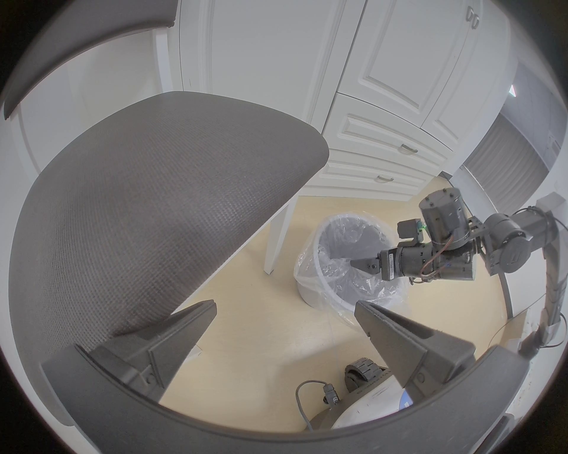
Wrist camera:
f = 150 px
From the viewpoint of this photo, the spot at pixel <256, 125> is 12.3 centimetres away.
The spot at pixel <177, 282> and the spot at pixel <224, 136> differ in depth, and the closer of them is the spot at pixel <177, 282>.
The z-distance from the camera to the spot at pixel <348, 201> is 74.6 centimetres.
